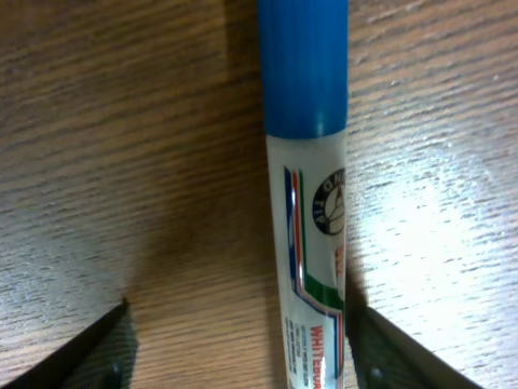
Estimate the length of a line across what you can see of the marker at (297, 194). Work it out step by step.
Physical size ≈ 1.4 cm
Endpoints: (271, 194), (344, 194)
Size in the image = 344 − 271 = 73 px
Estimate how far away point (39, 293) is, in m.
0.09
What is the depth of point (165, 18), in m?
0.07
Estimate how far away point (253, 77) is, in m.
0.07
